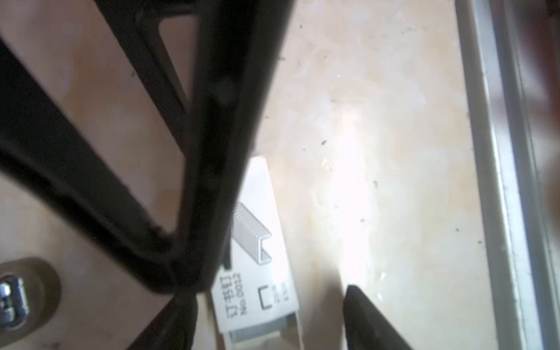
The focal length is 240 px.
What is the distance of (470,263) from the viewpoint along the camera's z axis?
4.38 inches

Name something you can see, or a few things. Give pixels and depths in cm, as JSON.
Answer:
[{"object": "white sleeve", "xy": [258, 249], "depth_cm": 8.8}, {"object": "staples", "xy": [251, 334], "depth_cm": 8.6}]

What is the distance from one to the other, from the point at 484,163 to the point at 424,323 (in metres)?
0.073

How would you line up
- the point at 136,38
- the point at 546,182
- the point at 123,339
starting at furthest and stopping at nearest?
the point at 546,182 → the point at 123,339 → the point at 136,38

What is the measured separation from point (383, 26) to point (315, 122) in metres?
0.058

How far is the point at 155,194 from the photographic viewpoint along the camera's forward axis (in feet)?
0.335

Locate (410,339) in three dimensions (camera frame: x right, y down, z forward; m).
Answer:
(0.055, 0.065, 0.106)

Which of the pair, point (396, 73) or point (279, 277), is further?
point (396, 73)

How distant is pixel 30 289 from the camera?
8.7 cm

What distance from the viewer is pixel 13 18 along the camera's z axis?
0.103 m

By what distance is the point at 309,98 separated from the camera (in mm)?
112

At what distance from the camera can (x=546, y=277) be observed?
0.368 feet

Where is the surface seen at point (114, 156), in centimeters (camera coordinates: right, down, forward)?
(-7.3, -0.8, 10.2)

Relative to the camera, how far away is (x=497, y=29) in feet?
0.401

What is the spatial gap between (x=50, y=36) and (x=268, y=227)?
0.129 metres

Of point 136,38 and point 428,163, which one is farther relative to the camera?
point 428,163

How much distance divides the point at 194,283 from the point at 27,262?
91 mm

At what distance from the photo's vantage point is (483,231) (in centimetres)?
11.3
